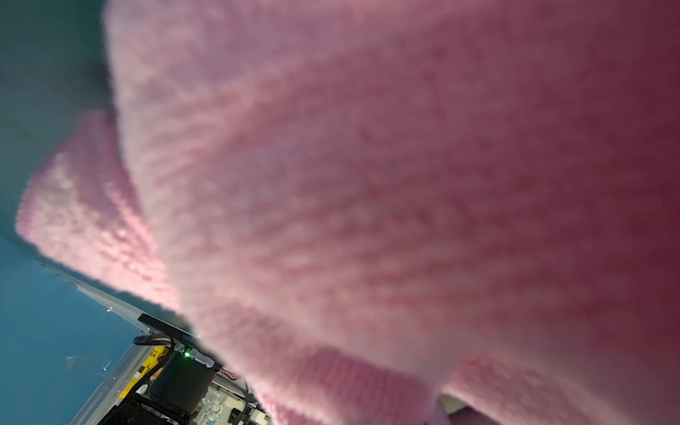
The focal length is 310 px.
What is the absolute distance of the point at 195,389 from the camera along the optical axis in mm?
425

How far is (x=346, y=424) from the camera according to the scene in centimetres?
7.9

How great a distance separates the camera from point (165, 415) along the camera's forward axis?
1.300 feet

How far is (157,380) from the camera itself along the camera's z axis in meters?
0.416

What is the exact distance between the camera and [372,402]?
7.7 cm

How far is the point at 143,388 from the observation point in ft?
1.362

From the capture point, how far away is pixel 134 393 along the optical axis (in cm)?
40.6

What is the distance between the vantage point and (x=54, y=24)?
0.196 feet
